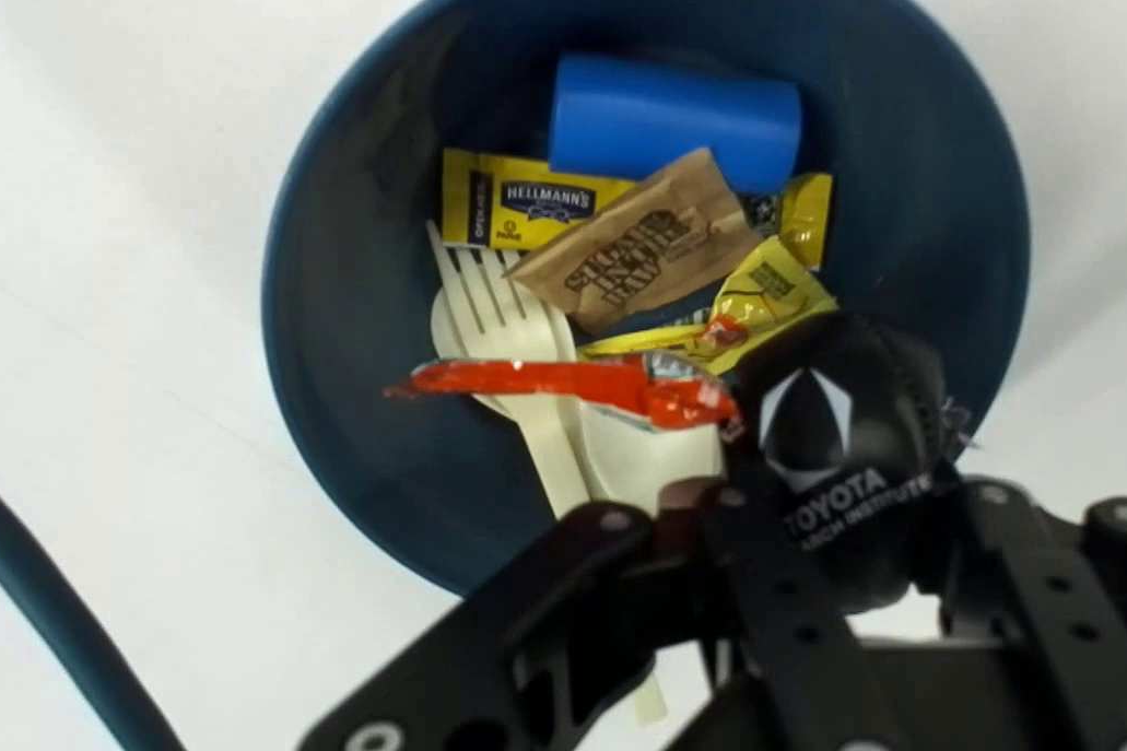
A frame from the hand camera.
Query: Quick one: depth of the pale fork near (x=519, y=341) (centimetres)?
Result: Approx. 21.2 centimetres
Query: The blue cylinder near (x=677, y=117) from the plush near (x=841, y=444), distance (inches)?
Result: Approx. 3.6 inches
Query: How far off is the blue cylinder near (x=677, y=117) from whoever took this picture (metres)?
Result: Approx. 0.191 metres
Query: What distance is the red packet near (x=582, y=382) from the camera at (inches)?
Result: Approx. 6.9 inches
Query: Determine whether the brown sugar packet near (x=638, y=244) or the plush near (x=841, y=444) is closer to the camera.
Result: The plush
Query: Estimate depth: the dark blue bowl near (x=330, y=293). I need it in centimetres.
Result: Approx. 17.9 centimetres
